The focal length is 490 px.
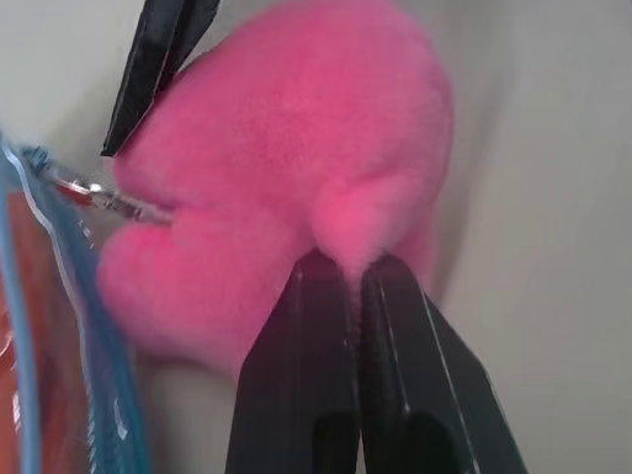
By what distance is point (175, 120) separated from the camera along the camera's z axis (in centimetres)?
11.6

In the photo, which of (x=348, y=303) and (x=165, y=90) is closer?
(x=348, y=303)

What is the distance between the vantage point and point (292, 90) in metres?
0.097

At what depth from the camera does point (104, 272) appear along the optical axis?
11.3 centimetres

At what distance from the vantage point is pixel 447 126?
101 mm

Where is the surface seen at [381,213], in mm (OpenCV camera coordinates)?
(11, -4, 84)

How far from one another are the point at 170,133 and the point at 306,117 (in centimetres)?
3.9

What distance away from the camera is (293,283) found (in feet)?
0.257

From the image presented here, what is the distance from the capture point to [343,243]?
0.084 meters

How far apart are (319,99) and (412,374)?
5.5 centimetres

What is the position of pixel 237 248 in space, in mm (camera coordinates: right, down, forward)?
(-16, 2, 101)

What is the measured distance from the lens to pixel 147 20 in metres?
0.116

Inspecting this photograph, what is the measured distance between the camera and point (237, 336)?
0.329 feet

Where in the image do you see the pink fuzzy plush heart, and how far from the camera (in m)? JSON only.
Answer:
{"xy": [288, 155], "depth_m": 0.095}

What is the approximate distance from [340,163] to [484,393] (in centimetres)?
4.6

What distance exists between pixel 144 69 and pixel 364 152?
0.215 feet

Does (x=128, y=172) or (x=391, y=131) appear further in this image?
(x=128, y=172)
